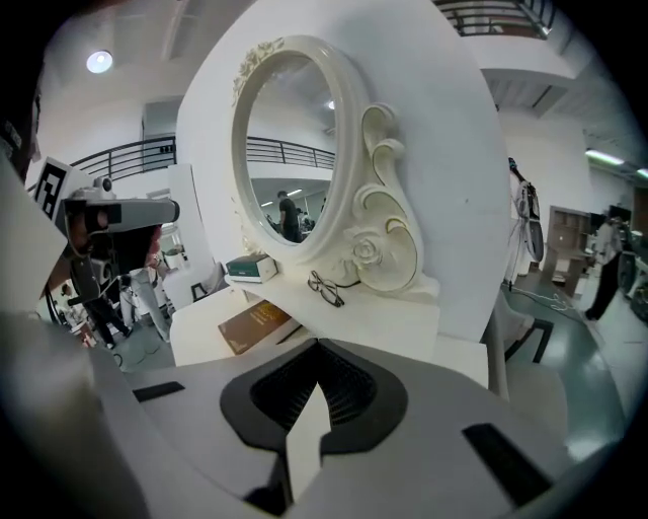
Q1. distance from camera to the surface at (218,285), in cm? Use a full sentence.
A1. The surface at (218,285) appears at a camera distance of 103.7cm.

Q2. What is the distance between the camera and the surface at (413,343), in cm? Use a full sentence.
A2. The camera sees the surface at (413,343) at a depth of 17.4cm.

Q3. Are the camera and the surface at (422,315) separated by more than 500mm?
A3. No

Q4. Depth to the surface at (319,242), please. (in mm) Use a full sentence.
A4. Relative to the camera, the surface at (319,242) sits at a depth of 332mm.

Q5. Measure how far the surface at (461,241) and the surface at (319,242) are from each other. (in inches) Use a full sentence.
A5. Between the surface at (461,241) and the surface at (319,242), the distance is 10.5in.

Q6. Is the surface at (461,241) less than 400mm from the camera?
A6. Yes

